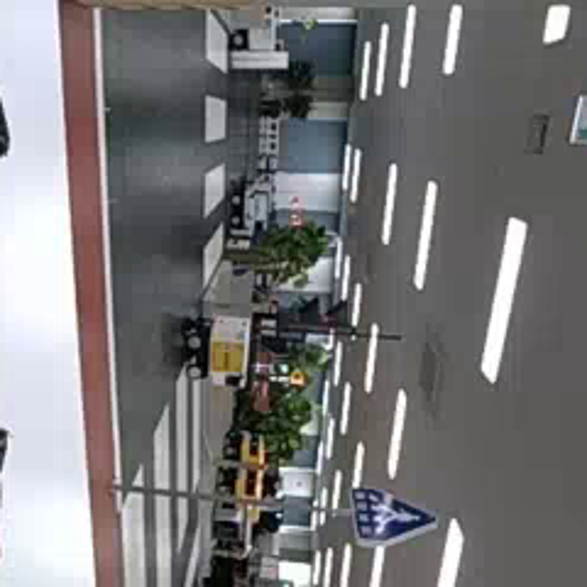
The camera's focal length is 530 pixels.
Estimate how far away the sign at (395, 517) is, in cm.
320.0
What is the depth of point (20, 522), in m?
0.463
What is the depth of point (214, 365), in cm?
580.3
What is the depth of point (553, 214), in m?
3.300
